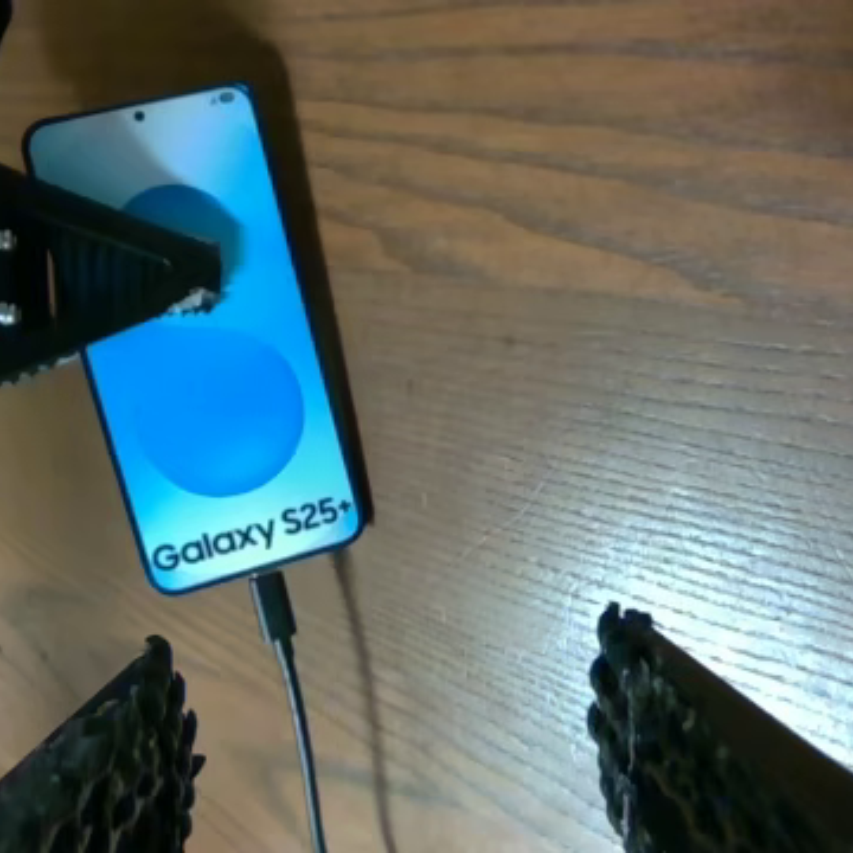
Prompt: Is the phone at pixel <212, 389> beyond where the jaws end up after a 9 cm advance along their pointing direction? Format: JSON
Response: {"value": true}

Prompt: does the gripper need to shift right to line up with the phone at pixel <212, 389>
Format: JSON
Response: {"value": false}

